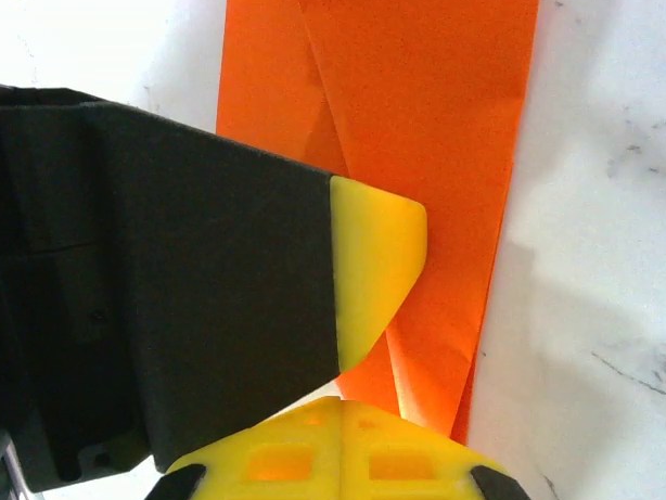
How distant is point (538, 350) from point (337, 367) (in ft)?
0.14

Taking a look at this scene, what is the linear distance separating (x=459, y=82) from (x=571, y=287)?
51mm

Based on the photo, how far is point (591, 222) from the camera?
8.2cm

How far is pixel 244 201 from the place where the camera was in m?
0.06

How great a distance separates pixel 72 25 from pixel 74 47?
0.038 ft

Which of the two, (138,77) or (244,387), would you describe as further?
(138,77)

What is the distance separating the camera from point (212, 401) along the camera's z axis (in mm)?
69

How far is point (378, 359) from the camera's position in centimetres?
11.0

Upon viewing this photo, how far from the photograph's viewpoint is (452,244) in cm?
9.9

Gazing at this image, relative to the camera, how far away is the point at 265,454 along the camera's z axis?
7.0 centimetres

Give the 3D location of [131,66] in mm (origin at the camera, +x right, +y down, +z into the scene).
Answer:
(-87, -80, 186)

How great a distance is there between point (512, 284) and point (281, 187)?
5.6cm

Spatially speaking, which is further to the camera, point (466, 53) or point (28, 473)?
point (466, 53)

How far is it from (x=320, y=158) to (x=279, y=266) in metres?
0.06

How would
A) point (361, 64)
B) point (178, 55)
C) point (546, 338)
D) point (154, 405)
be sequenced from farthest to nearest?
1. point (178, 55)
2. point (361, 64)
3. point (546, 338)
4. point (154, 405)

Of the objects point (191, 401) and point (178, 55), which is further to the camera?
point (178, 55)

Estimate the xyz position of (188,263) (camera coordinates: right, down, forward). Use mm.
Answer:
(-21, 2, 63)

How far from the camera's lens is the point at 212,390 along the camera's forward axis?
0.07 meters

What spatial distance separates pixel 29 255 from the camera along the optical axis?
61 millimetres

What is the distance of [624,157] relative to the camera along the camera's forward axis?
7.9 centimetres

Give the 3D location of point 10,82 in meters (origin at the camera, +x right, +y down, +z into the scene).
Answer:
(-0.207, -0.107, 0.276)

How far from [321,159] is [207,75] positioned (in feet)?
0.21

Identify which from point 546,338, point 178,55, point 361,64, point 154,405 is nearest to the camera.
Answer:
point 154,405
